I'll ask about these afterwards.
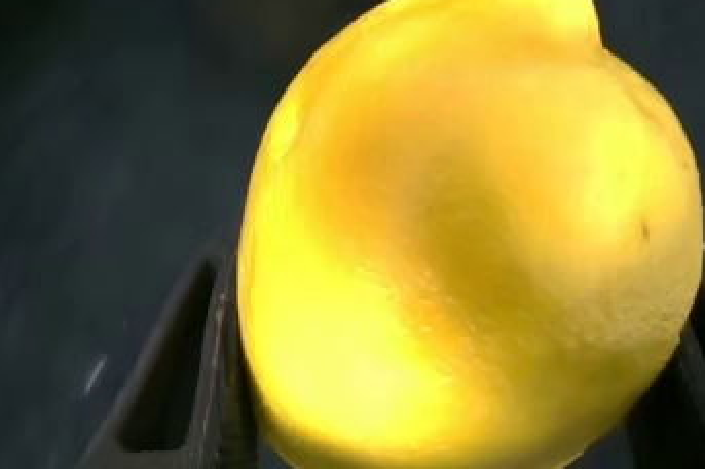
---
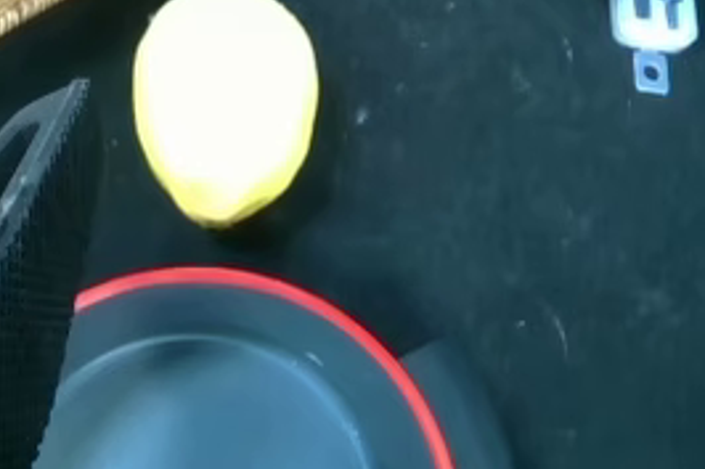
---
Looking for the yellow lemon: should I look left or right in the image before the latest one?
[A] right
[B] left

[A]

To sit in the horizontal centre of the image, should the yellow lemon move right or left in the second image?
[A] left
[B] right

[B]

